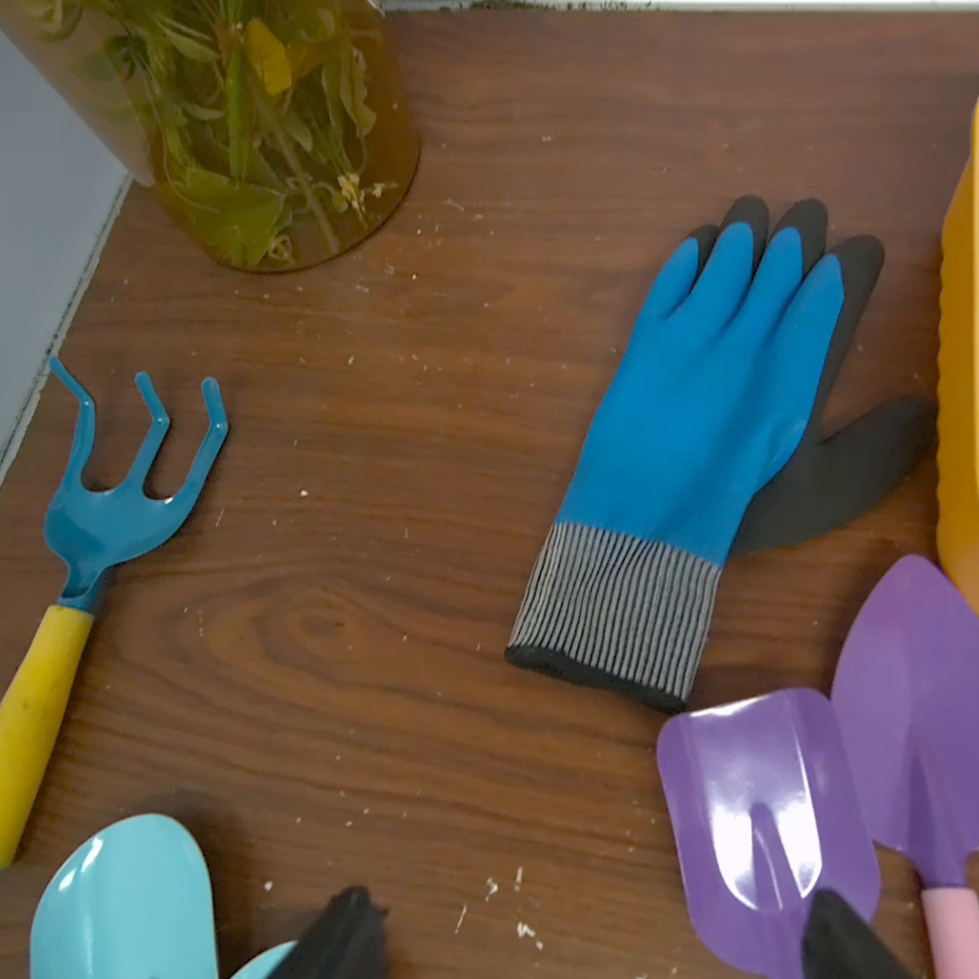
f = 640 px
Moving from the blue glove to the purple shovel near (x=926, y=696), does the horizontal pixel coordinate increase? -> Yes.
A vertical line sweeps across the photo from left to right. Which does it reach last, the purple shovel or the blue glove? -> The purple shovel.
